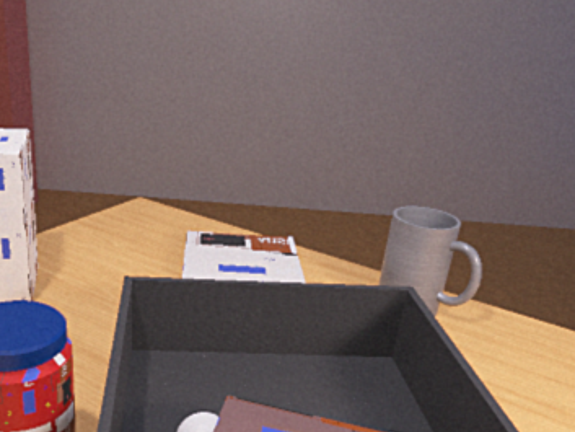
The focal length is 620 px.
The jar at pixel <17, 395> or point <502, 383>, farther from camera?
That would be point <502, 383>.
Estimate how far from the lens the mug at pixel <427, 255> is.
Around 25.6 inches.
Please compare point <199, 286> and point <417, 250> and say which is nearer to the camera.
Going with point <199, 286>.
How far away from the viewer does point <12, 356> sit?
The depth is 13.4 inches.
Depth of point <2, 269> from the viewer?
It's 22.9 inches away.
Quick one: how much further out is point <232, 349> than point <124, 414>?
Just about 4.0 inches.
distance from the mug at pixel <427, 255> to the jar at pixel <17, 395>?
Looks like 17.0 inches.
